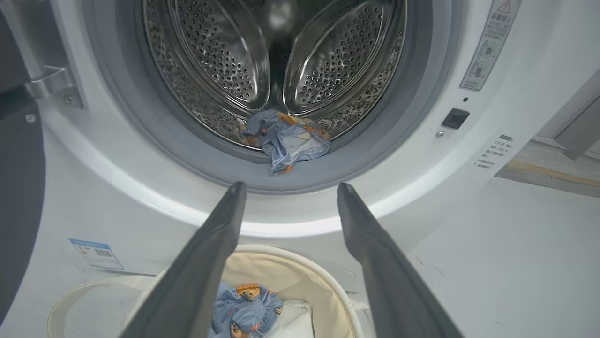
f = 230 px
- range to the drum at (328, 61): 570 mm
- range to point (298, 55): 552 mm
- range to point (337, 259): 432 mm
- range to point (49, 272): 455 mm
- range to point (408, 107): 241 mm
